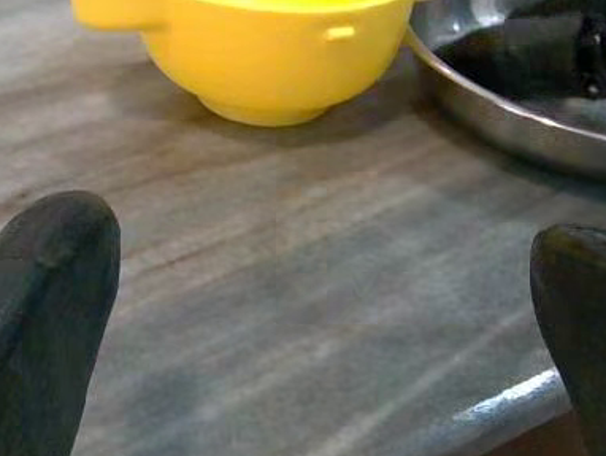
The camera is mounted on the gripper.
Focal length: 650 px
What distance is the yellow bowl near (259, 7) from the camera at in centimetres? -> The camera is separated from the yellow bowl near (259, 7) by 19.0 centimeters.
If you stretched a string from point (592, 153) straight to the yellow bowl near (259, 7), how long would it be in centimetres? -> The yellow bowl near (259, 7) lies at a distance from point (592, 153) of about 12.2 centimeters.
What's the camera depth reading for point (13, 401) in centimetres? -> The distance from the camera to point (13, 401) is 6.3 centimeters.
